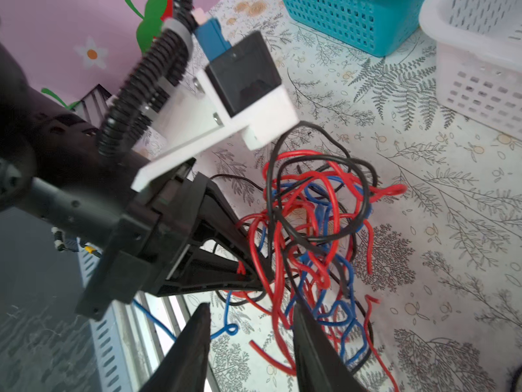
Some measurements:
Question: Work out how far the gripper fingertips are from the basket located at x=501, y=60. Measure in cm.
Answer: 22.2

